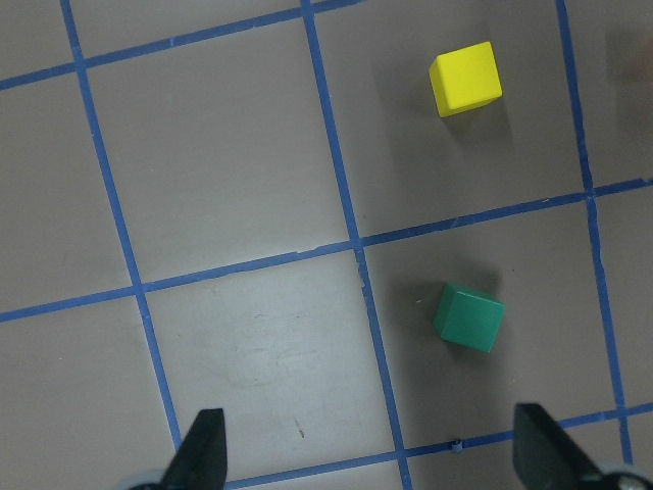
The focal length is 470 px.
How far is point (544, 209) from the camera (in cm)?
48.3
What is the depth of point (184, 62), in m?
0.478
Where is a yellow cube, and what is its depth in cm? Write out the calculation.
Location: (467, 78)
Edge pixels: (433, 88), (497, 70)
Apparent size = sqrt((497 - 433)**2 + (88 - 70)**2) = 66 px
Actual size ~ 5.9 cm
Depth = focal length * actual size / apparent size = 470 * 5.9 / 66 = 42.0 cm
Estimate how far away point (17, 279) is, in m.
0.511
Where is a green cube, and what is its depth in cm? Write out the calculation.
Location: (469, 316)
Edge pixels: (437, 308), (499, 327)
Apparent size = sqrt((499 - 437)**2 + (327 - 308)**2) = 65 px
Actual size ~ 6.3 cm
Depth = focal length * actual size / apparent size = 470 * 6.3 / 65 = 45.6 cm
